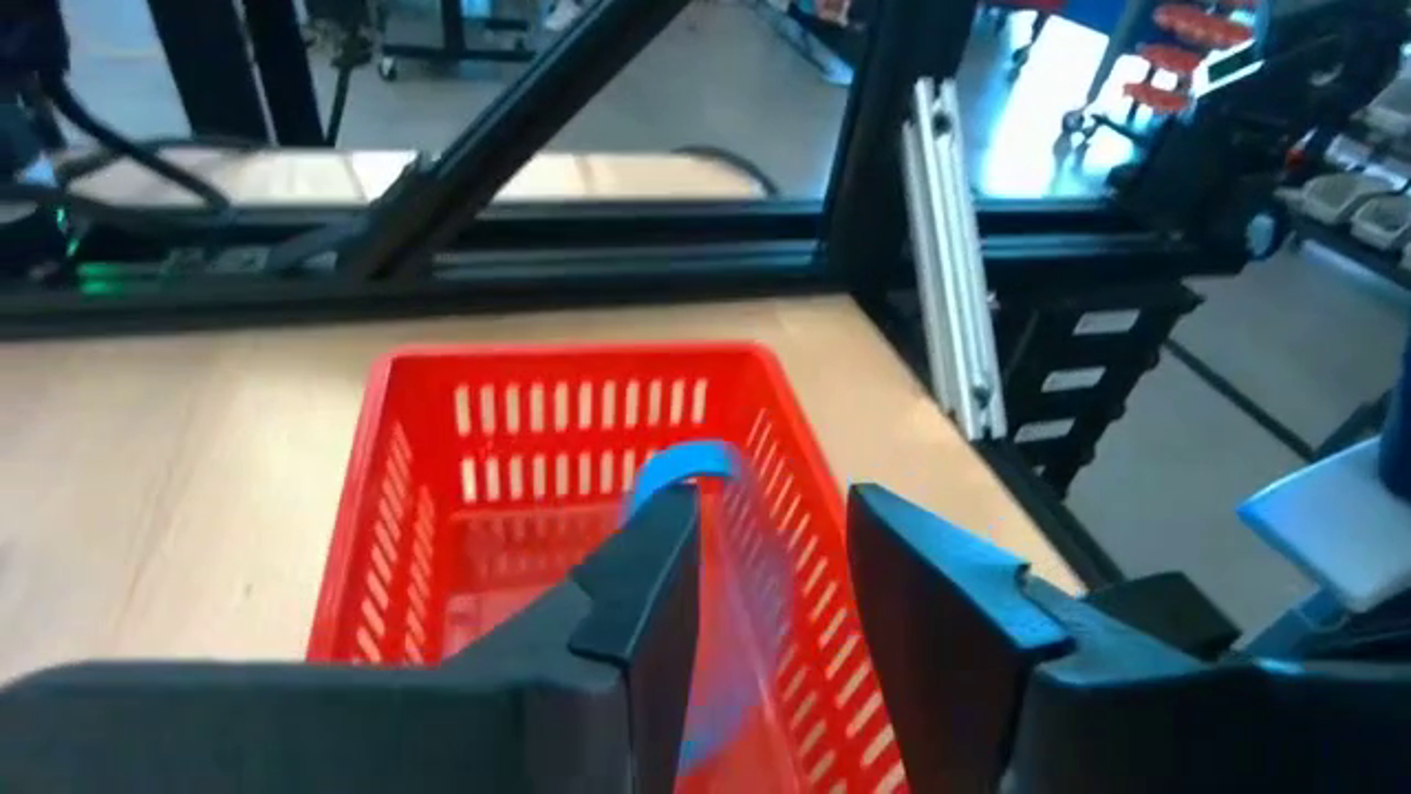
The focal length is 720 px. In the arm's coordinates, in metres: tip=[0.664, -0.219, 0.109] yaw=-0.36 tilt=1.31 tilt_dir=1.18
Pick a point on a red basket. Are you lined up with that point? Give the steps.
Red basket: at (512, 433)
Where the gripper would land, going straight down: below the image
Offset right in the image: about -0.064 m
Offset up in the image: about 0.091 m
Image right, in the arm's axes = (cos(yaw), sin(yaw)) = (cos(-0.36), sin(-0.36)) = (0.936, -0.352)
Image up, in the arm's axes = (-sin(yaw), cos(yaw)) = (0.352, 0.936)
Move = offset right * image right + offset up * image up = -0.064 * (0.936, -0.352) + 0.091 * (0.352, 0.936) = (-0.028, 0.108) m
Goal = tip + move = (0.664, -0.219) + (-0.028, 0.108) = (0.636, -0.111) m
Distance to move = sqrt((-0.028)^2 + 0.108^2) = 0.112 m
Lined up (within 0.02 m)? 0.112 >= 0.02, so no
